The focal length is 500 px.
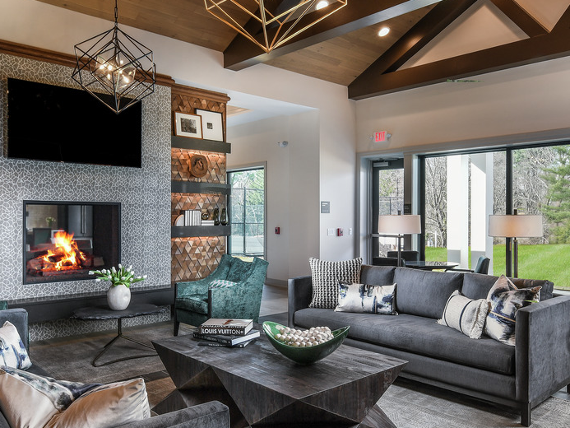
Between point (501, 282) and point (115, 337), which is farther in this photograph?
point (115, 337)

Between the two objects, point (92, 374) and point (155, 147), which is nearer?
point (92, 374)

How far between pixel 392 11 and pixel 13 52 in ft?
12.2

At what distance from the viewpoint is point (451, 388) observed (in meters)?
3.30

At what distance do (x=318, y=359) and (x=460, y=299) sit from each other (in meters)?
1.50

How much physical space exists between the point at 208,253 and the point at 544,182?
4.58m

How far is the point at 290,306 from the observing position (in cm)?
472

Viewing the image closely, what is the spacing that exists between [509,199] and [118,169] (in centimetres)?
505

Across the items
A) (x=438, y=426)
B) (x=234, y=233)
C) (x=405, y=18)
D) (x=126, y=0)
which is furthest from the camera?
(x=234, y=233)

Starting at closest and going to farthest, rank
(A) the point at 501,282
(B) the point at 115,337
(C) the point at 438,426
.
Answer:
(C) the point at 438,426, (A) the point at 501,282, (B) the point at 115,337

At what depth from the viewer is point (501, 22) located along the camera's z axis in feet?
20.5

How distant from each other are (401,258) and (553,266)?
196 cm

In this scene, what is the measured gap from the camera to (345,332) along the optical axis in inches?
108

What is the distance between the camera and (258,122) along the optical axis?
29.9ft

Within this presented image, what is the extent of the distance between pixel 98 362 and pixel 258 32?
4.14m

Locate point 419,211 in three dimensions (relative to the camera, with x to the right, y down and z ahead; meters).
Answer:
(2.14, -0.04, 7.73)

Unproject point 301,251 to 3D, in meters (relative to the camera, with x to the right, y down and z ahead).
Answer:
(0.28, 0.62, 8.11)

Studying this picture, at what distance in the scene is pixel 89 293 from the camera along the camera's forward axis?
18.1 ft

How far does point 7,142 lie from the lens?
501 cm

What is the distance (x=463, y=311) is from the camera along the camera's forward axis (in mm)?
3516

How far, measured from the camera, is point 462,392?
3.24 meters

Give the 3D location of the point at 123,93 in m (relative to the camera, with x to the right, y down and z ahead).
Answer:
(-1.74, -1.31, 5.58)

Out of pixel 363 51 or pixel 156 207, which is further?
pixel 363 51
